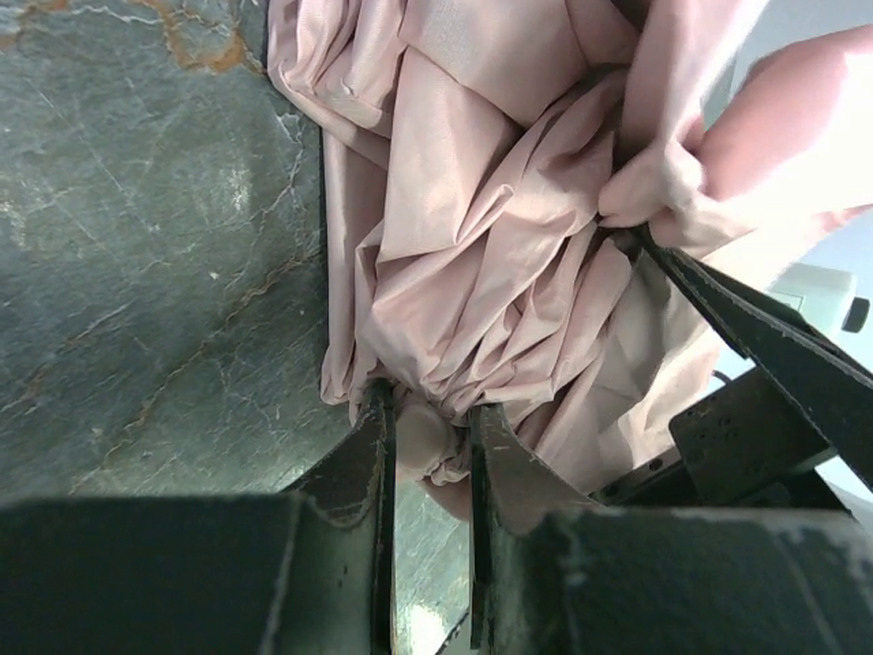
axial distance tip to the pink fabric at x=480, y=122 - 4 centimetres
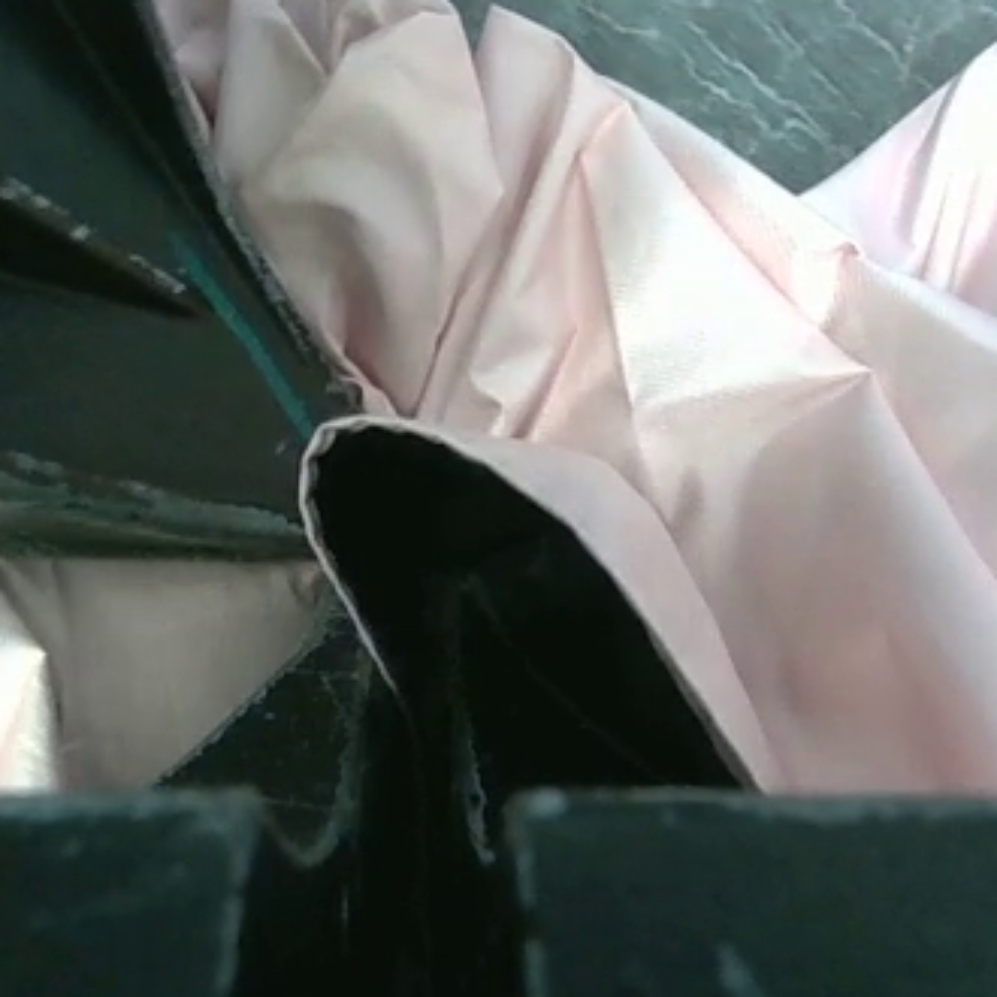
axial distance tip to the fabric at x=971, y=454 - 1 centimetre
